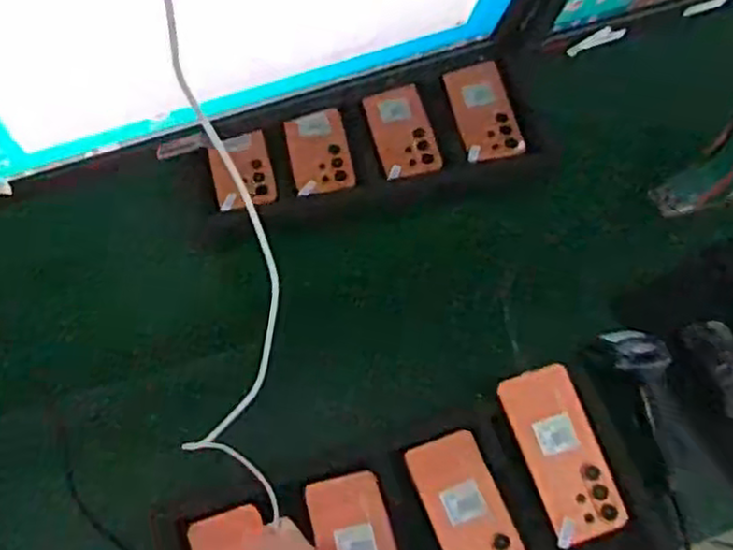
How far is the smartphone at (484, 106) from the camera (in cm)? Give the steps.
Edges: (468, 66), (499, 160)
Actual size across the view ≈ 13.6 cm
Apparent size = √((499 − 468)² + (160 − 66)²) = 99 px
Focal length ≈ 720 px
Distance from the camera = focal length × actual size ÷ apparent size = 720 × 13.6 ÷ 99 = 98.9 cm
